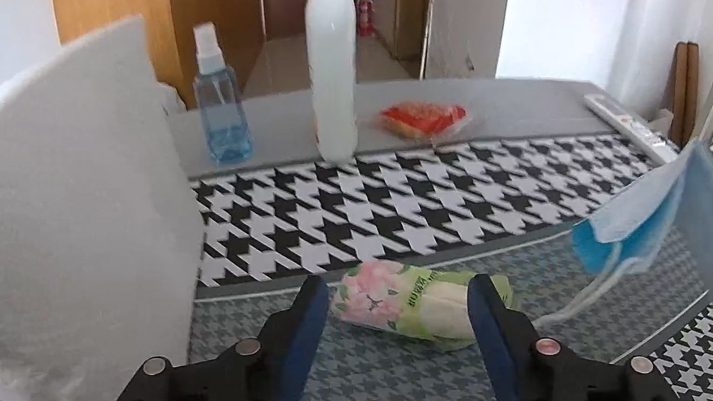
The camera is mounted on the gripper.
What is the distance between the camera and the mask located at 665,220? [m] around 0.097 meters
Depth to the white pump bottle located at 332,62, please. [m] around 0.227 meters
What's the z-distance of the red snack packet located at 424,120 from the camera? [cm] around 30.5 centimeters
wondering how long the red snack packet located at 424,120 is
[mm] around 85 millimeters
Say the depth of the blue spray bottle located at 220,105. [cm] around 25.0 centimeters
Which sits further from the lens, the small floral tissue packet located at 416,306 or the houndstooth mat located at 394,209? the houndstooth mat
